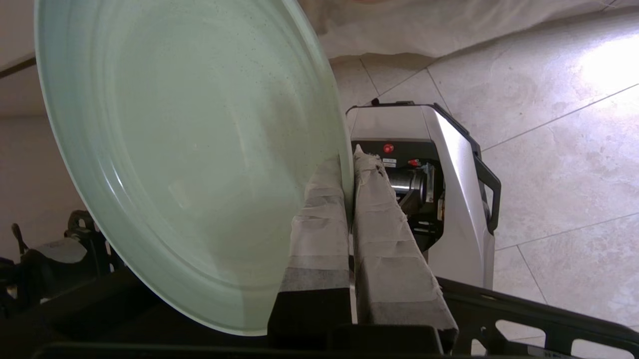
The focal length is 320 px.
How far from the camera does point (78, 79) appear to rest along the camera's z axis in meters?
0.175

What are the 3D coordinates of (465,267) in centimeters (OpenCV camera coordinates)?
(40.8, 24.3, 90.4)

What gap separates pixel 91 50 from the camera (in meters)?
0.169

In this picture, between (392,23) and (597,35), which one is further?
(597,35)

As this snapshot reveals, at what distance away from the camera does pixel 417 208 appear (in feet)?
3.205

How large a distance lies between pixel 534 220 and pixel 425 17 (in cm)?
75.1

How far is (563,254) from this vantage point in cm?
97.7

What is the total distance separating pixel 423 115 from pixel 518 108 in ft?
1.106

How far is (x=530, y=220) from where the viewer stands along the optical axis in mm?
1000

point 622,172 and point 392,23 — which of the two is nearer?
point 392,23

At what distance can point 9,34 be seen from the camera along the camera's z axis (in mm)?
475

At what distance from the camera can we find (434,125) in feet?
2.714

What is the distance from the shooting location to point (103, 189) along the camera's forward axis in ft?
0.652

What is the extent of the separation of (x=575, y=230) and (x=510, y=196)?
199 mm

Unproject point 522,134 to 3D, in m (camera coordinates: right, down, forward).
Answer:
(0.603, -0.142, 0.952)

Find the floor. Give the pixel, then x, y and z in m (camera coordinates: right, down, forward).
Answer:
[549, 125], at (0.658, -0.164, 0.912)

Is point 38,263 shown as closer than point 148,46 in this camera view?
No

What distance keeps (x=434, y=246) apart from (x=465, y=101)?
18.36 inches
